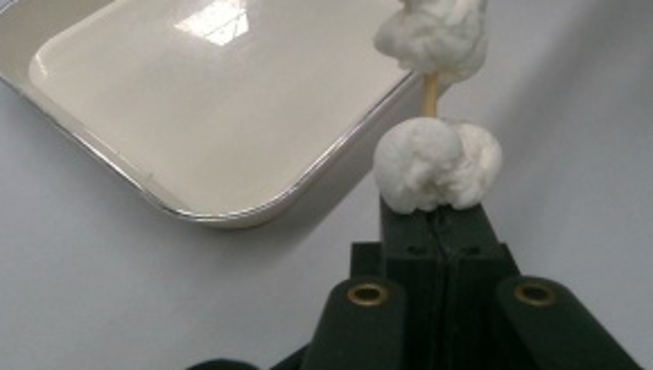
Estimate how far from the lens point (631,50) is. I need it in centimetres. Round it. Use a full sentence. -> The camera sees point (631,50) at a depth of 19 cm.
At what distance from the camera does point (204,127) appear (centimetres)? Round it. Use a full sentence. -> Point (204,127) appears at a camera distance of 18 cm.
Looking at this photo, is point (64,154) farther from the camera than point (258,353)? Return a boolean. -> true
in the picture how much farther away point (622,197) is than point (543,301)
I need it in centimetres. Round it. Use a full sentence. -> How much farther point (622,197) is than point (543,301) from the camera: 9 cm.
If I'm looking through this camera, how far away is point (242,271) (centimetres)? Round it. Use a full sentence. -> From the look of it, point (242,271) is 15 cm from the camera.
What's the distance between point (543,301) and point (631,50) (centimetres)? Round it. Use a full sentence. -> Going straight from point (543,301) to point (631,50) covers 17 cm.
